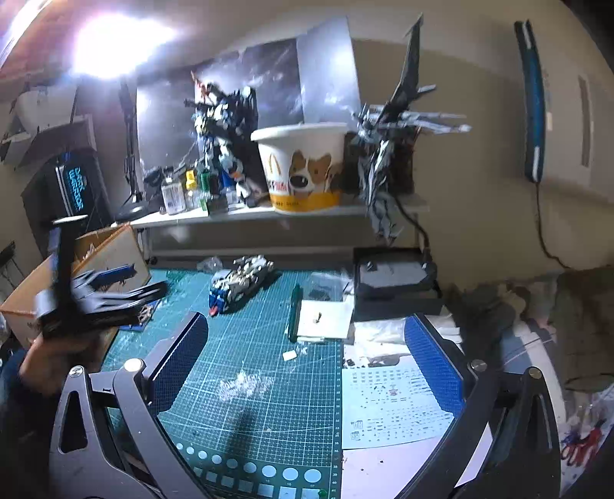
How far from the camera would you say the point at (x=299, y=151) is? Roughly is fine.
The point at (x=299, y=151) sits about 34 centimetres away.
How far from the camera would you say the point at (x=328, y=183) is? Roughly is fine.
The point at (x=328, y=183) sits about 38 centimetres away.
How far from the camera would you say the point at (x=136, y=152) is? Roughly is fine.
The point at (x=136, y=152) sits about 50 centimetres away.
